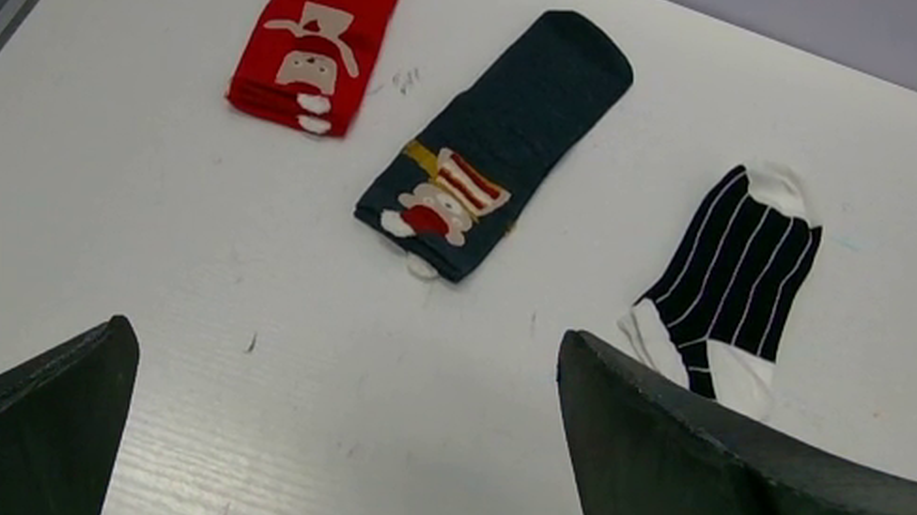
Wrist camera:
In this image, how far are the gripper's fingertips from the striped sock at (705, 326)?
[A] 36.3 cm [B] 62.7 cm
A
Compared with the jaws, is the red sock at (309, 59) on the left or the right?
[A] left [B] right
A
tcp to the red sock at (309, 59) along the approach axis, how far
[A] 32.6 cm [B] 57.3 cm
A
